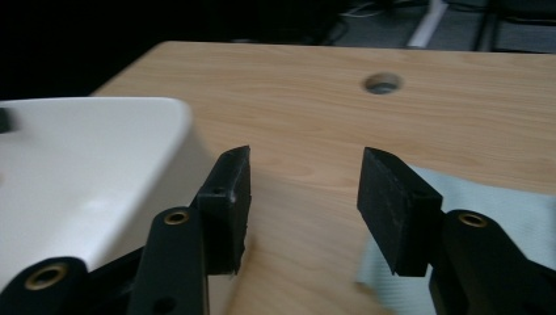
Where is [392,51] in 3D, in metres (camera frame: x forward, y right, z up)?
(0.420, 0.170, 0.156)

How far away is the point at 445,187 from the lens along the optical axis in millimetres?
241

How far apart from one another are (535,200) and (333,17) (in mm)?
1829

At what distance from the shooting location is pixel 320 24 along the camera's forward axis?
65.67 inches

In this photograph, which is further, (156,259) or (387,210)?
(387,210)

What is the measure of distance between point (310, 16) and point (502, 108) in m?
1.420

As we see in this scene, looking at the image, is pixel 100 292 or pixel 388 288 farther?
pixel 388 288

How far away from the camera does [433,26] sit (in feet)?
4.900

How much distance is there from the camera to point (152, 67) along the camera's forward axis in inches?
24.04

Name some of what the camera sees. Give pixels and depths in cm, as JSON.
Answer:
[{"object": "cloth", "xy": [484, 197], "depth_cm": 22.8}, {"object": "tub", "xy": [84, 163], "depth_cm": 30.7}]

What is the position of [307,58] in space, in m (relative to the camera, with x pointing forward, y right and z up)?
(0.468, 0.049, 0.162)

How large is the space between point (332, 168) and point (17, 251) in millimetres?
343

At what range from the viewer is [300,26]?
1572mm

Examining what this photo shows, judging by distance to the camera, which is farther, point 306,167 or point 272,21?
point 272,21

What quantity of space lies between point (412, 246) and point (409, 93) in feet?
1.051

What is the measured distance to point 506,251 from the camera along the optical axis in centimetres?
5.7

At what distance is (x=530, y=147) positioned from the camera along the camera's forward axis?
26.0 centimetres

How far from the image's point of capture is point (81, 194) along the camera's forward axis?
330 millimetres
